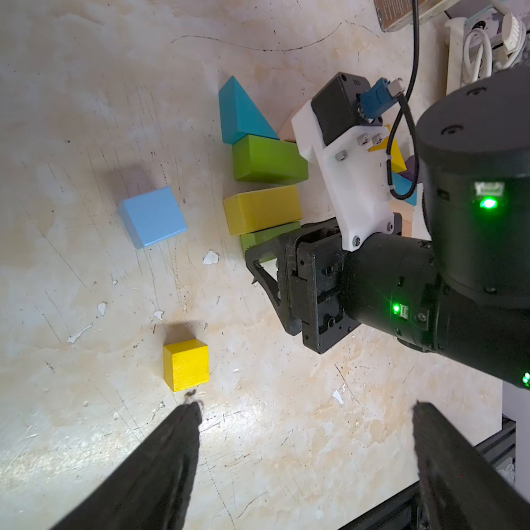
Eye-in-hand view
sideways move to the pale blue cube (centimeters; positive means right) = -9.5
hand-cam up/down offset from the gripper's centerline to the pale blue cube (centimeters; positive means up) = +2.3
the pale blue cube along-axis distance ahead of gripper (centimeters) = 11.8
